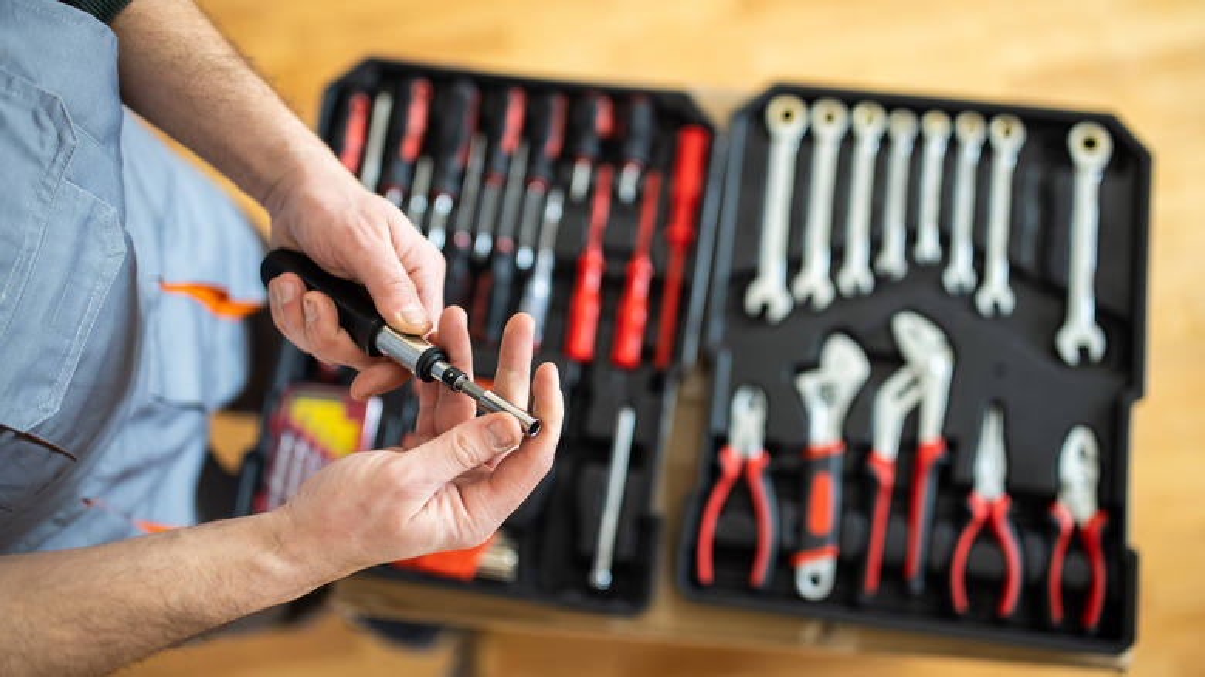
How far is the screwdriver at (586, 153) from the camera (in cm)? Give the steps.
Edges: (589, 91), (584, 200)
Physical size parallel to the image plane ≈ 13.0 cm
Size in pixels = √((589 - 584)² + (200 - 91)²) = 109 px
Focal length ≈ 840 px
Distance from the camera = focal length × physical size / size in pixels = 840 × 13.0 / 109 = 100.2 cm
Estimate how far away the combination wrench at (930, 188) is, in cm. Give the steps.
Edges: (937, 110), (928, 264)
Physical size parallel to the image plane ≈ 17.9 cm
Size in pixels = √((937 - 928)² + (264 - 110)²) = 154 px
Distance from the camera = focal length × physical size / size in pixels = 840 × 17.9 / 154 = 97.6 cm
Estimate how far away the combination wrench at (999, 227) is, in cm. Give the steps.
Edges: (1006, 114), (994, 315)
Physical size parallel to the image plane ≈ 23.1 cm
Size in pixels = √((1006 - 994)² + (315 - 114)²) = 201 px
Distance from the camera = focal length × physical size / size in pixels = 840 × 23.1 / 201 = 96.5 cm
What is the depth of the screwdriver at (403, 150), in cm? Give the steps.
Edges: (420, 77), (398, 206)
Physical size parallel to the image plane ≈ 16.1 cm
Size in pixels = √((420 - 398)² + (206 - 77)²) = 131 px
Distance from the camera = focal length × physical size / size in pixels = 840 × 16.1 / 131 = 103.2 cm
